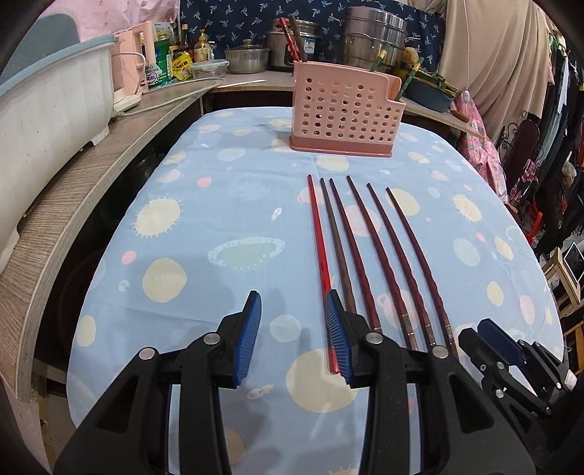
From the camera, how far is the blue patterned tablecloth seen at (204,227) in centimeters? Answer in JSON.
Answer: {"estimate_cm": 22.9}
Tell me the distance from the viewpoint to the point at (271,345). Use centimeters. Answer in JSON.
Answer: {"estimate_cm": 15.7}
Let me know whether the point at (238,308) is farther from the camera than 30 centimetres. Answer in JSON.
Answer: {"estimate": false}
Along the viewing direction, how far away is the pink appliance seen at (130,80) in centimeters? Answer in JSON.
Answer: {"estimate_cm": 39.0}
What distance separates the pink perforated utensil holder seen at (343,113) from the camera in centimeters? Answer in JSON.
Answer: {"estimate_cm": 30.0}
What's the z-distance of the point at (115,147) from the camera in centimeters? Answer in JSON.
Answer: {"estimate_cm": 23.3}
